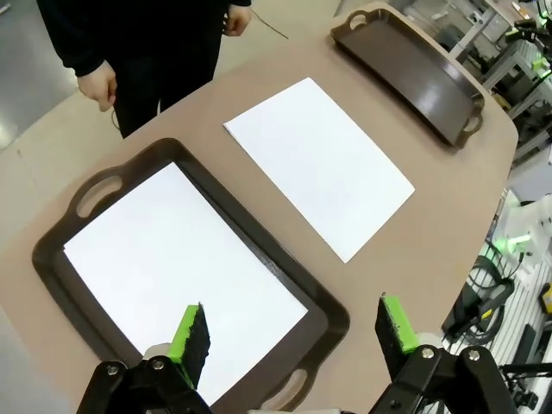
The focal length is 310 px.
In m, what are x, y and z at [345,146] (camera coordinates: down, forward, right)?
(-0.134, 0.538, 0.118)

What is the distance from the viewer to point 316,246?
1.536 ft

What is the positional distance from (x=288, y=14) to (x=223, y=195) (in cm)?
205.6

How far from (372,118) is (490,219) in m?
0.35

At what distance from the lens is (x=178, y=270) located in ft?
1.34

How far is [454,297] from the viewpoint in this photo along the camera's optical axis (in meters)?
0.50

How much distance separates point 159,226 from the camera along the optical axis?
418mm

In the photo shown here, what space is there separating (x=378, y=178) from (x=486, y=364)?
483 mm

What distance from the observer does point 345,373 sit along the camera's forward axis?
1.378 ft

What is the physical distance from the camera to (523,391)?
22.92 inches

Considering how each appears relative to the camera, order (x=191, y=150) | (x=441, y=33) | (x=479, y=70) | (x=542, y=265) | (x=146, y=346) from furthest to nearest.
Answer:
(x=479, y=70), (x=441, y=33), (x=542, y=265), (x=191, y=150), (x=146, y=346)

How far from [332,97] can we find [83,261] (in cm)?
52.0

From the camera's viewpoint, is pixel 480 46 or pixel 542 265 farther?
pixel 480 46

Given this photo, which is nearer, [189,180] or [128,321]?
[128,321]

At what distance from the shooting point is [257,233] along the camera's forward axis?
0.44 meters

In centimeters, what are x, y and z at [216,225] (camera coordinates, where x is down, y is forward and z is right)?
(0.7, 43.8, -9.1)

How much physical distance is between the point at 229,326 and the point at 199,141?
0.28 metres

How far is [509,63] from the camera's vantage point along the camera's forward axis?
1.42 m

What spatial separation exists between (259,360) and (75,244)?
0.31m

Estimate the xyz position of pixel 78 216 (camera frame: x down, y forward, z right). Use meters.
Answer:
(-0.006, 0.387, -0.292)

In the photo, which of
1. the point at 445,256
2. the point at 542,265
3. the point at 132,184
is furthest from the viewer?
the point at 542,265

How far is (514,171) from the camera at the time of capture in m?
1.75

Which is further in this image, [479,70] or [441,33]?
[479,70]
